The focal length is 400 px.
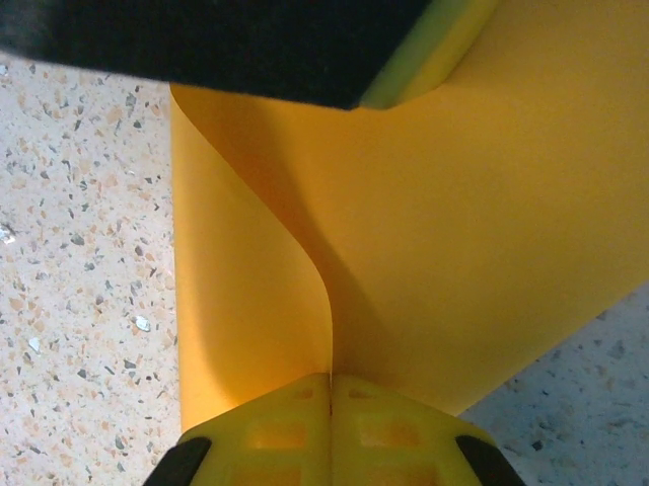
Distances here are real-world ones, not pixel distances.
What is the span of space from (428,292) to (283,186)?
0.131 feet

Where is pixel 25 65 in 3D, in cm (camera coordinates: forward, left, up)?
(10.8, 8.2, 5.0)

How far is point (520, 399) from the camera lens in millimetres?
83

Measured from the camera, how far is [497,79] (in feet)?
0.249

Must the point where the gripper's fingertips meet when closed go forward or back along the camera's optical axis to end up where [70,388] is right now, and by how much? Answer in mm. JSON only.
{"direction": "forward", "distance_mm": 25}

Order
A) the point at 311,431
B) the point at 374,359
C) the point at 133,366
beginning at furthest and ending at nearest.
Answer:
the point at 133,366 > the point at 374,359 > the point at 311,431

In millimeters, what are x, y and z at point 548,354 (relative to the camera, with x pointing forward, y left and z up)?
(81, -46, -22)

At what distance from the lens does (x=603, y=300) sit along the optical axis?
76mm

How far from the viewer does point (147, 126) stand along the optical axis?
0.100 meters

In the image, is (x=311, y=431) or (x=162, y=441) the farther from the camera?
(x=162, y=441)

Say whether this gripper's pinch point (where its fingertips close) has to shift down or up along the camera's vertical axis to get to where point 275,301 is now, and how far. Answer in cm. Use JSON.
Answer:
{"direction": "up", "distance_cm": 2.2}

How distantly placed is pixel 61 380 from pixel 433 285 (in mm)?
113

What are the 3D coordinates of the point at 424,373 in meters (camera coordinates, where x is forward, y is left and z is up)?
(0.086, -0.021, -0.028)

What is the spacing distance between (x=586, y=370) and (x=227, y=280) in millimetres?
80

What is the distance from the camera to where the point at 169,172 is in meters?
0.100

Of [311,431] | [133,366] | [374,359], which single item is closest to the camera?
[311,431]

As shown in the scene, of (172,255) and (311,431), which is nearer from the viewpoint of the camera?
(311,431)

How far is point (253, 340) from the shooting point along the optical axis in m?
0.097

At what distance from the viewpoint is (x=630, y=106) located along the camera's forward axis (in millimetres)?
71

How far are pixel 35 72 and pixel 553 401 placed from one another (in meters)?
0.152

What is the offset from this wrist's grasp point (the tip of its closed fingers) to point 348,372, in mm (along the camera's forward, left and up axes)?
(-2, -4, 6)

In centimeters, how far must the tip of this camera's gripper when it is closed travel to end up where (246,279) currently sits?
3.4

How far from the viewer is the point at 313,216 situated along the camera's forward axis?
0.294ft

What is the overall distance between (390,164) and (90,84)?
0.082m

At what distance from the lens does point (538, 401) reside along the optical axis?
0.271ft

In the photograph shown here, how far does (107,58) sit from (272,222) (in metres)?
0.059
